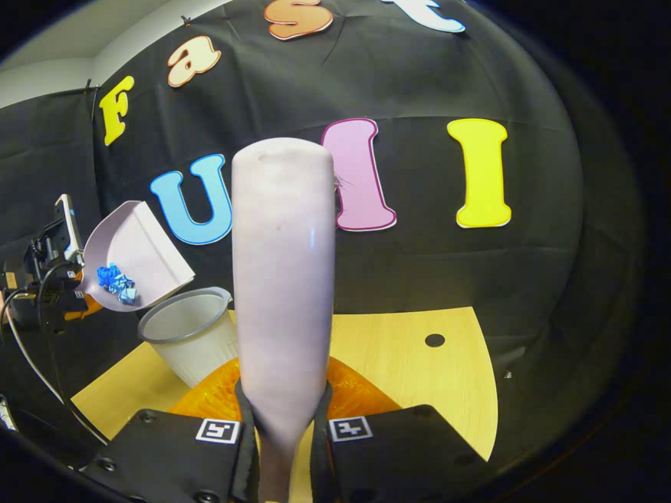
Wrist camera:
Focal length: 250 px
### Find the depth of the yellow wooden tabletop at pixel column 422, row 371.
~43.0 cm.

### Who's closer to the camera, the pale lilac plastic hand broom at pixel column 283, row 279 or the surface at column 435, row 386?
The pale lilac plastic hand broom at pixel column 283, row 279.

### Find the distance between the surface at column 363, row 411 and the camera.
~8.0 cm.

